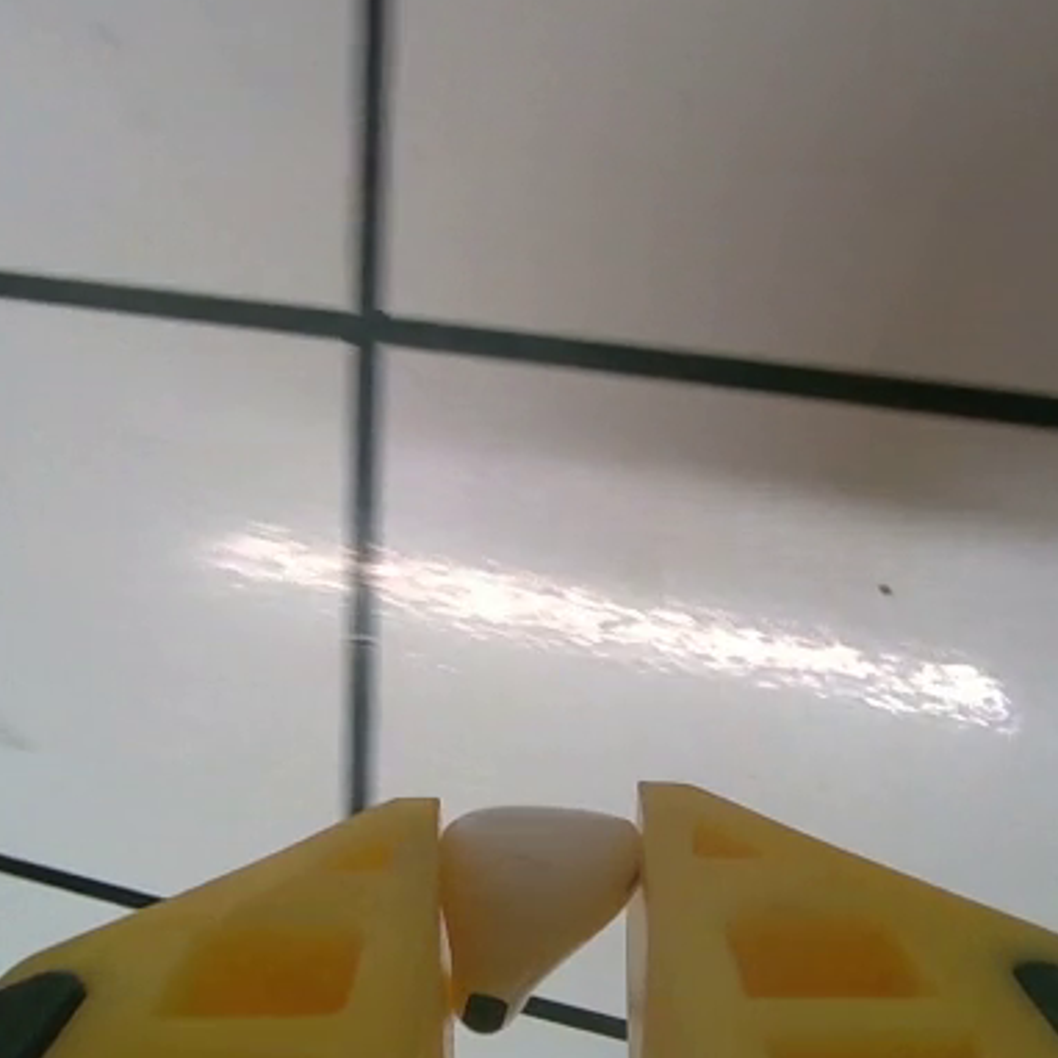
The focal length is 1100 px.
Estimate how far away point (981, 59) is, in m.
0.112
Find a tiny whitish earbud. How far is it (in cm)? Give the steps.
Pixel: (522, 890)
Edges: (541, 807), (541, 981)
Apparent span = 981 − 807 = 174 px
True span ≈ 1.3 cm
Distance from the camera = focal length × true span ÷ apparent span = 1100 × 1.3 ÷ 174 = 8.2 cm
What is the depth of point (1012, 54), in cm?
11.1
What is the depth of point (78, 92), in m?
0.139
